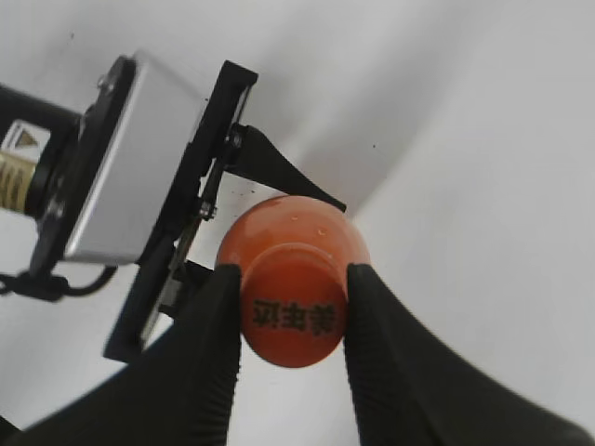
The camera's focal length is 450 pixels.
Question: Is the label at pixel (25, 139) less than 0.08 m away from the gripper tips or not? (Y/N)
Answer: N

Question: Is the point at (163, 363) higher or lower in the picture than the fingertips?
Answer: lower

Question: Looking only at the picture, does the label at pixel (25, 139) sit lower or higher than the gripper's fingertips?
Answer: higher

